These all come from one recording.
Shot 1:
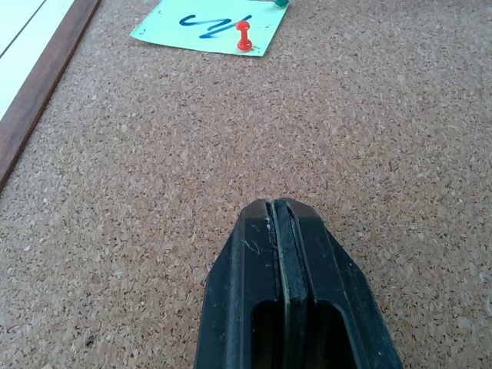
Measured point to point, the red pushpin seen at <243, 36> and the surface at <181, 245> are 11.0cm apart.
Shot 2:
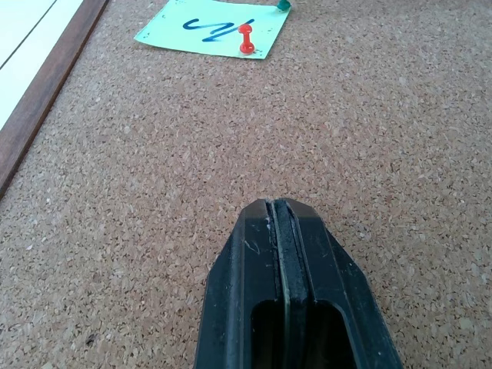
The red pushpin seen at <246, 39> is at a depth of 15.5cm.
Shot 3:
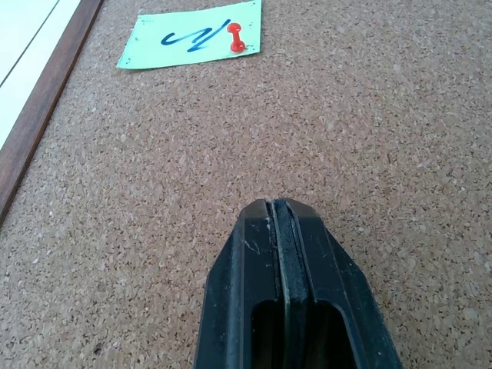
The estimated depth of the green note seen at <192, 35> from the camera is 17.2cm.
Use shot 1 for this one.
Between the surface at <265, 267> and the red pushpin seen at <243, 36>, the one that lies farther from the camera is the red pushpin seen at <243, 36>.
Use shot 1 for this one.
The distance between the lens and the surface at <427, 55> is 14.2cm.
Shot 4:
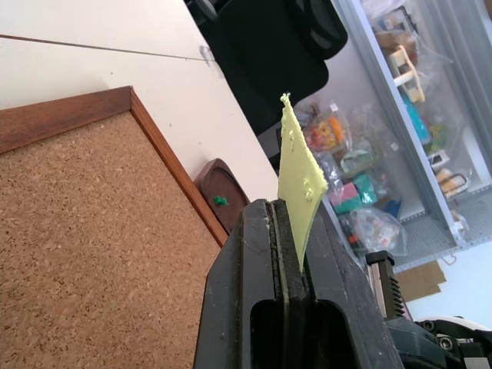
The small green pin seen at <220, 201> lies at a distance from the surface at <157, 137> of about 9.2cm.
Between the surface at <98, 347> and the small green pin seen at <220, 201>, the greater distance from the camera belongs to the small green pin seen at <220, 201>.
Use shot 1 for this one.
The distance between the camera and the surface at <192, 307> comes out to 9.4cm.
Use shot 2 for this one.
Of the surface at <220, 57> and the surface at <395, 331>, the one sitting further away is the surface at <220, 57>.
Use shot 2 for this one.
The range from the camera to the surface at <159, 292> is 9.7cm.
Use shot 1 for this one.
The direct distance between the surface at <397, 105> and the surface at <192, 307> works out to 11.4cm.
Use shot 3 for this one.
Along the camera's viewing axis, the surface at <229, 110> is 13.7cm out.
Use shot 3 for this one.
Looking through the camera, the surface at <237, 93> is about 14.2cm away.
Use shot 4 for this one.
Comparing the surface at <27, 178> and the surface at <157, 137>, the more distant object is the surface at <157, 137>.
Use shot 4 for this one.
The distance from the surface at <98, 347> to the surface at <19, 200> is 7.4cm.
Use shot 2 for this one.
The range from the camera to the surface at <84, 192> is 12.1cm.
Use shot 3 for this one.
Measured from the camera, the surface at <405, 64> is 13.4cm away.
